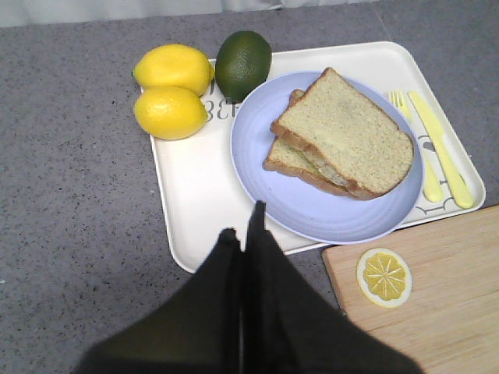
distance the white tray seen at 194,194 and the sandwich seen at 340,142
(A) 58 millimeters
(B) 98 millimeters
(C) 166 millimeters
(C)
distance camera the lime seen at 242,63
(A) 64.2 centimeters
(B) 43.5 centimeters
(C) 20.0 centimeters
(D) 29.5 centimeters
(B)
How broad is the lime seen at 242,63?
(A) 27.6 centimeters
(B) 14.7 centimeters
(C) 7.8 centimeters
(C)
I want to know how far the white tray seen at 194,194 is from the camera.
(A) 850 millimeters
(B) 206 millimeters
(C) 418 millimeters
(C)
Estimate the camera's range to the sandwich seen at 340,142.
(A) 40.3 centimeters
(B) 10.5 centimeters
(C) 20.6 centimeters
(A)
